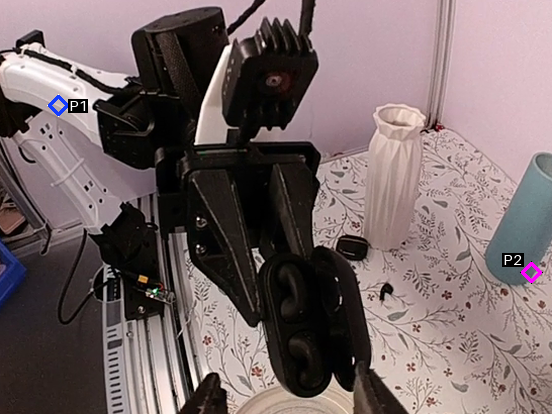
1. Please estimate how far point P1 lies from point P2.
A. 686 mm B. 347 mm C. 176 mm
A.
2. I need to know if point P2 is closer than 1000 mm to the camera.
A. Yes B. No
A.
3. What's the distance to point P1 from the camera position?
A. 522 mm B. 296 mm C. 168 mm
B.
